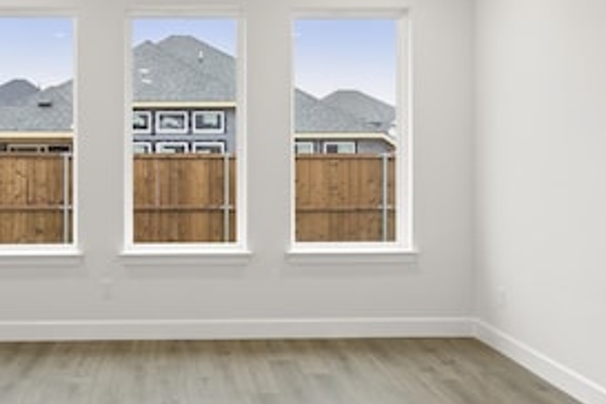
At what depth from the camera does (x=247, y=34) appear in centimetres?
513

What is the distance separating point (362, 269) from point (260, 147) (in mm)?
1063

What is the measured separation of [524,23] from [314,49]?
141cm

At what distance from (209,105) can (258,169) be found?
566 mm

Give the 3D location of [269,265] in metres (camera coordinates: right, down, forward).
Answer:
(-0.24, 0.42, 5.25)

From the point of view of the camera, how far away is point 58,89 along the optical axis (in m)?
5.12

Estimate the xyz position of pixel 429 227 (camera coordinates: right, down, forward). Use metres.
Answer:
(0.83, 0.16, 5.43)

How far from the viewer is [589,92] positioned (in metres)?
4.04

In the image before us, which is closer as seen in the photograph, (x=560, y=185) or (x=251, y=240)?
(x=560, y=185)

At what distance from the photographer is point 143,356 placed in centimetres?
470

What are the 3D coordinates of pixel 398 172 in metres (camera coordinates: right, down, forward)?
(0.64, -0.22, 5.54)

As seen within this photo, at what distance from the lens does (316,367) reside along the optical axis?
15.1 ft

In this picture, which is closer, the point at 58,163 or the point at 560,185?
the point at 560,185

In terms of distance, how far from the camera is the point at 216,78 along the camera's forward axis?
5.29m

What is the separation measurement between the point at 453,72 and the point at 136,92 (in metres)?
2.17

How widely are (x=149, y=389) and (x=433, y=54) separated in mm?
2904

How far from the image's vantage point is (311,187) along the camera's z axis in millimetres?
5472

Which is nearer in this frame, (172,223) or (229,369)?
(229,369)

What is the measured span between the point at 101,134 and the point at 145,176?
45 centimetres

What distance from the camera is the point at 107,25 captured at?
4970 mm

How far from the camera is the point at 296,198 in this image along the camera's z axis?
17.8 ft
